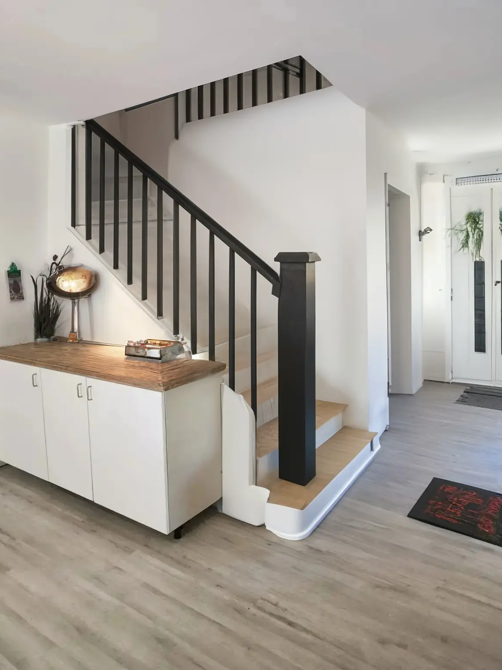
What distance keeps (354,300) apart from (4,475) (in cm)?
264

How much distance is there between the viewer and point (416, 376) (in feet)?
16.9

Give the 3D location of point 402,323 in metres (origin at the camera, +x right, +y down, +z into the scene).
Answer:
(1.53, -0.12, 4.93)

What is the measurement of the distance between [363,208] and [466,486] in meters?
1.90

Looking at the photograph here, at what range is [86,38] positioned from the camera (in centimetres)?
216

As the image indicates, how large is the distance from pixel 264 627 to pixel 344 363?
2.05 meters

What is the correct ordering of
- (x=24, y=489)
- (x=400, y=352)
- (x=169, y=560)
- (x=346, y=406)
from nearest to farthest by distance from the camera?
(x=169, y=560)
(x=24, y=489)
(x=346, y=406)
(x=400, y=352)

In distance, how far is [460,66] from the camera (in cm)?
266

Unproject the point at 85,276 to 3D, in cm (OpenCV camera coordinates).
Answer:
(-111, -39, 328)

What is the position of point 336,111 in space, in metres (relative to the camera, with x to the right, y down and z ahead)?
(0.59, -1.55, 3.39)

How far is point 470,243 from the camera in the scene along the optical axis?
5327 mm

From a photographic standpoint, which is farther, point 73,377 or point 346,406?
point 346,406

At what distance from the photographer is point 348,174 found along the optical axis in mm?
3394

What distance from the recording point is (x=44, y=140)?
11.3ft

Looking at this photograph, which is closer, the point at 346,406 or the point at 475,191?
the point at 346,406

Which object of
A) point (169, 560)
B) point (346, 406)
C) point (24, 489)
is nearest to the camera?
point (169, 560)

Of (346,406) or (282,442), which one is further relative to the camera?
(346,406)

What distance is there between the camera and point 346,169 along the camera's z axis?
11.1 feet

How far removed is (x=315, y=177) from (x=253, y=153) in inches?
23.9

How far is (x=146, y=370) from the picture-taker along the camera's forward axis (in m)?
2.49

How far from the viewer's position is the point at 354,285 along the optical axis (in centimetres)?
345

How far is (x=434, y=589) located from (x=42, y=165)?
11.4ft

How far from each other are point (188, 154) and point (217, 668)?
3780mm
